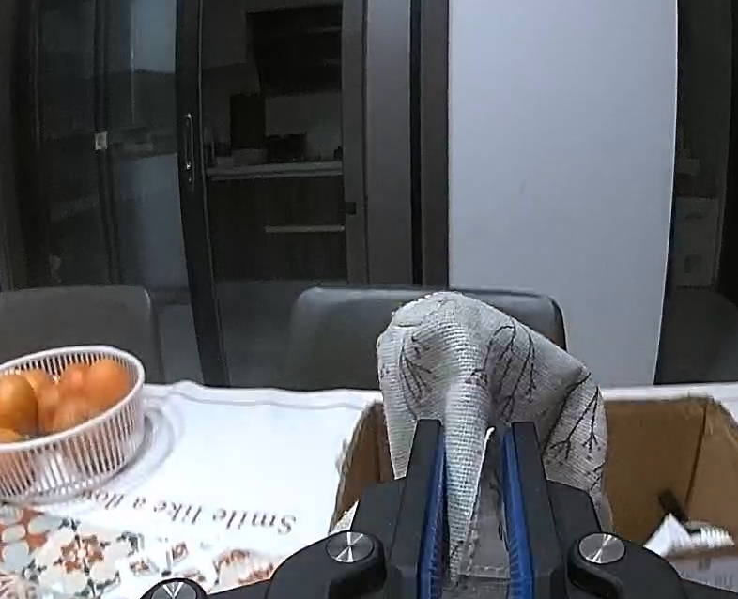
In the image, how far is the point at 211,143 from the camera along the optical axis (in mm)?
3767

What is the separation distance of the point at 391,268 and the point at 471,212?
0.328 metres

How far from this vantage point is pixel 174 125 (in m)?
1.628

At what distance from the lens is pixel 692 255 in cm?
322.5

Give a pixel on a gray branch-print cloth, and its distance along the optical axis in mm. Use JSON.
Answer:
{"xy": [491, 396], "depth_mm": 125}

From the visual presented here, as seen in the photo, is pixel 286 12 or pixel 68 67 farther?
pixel 286 12

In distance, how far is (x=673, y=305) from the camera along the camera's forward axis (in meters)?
3.049

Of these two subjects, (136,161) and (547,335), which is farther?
(136,161)

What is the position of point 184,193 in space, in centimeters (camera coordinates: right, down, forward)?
(-55.8, -30.7, 164.7)

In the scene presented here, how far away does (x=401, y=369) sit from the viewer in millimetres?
131

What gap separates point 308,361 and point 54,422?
34.4 cm

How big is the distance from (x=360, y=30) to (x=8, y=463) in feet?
4.891

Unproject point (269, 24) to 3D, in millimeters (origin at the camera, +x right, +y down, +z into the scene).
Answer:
(-699, -1735, 3384)

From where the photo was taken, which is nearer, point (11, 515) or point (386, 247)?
point (11, 515)

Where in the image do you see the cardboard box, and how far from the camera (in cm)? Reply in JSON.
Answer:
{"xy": [707, 471], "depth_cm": 32.6}

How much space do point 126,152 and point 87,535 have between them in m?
1.479

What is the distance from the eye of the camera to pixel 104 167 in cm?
168.7

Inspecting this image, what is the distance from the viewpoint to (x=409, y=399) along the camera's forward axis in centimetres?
12.9

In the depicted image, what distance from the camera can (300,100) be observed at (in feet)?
11.758
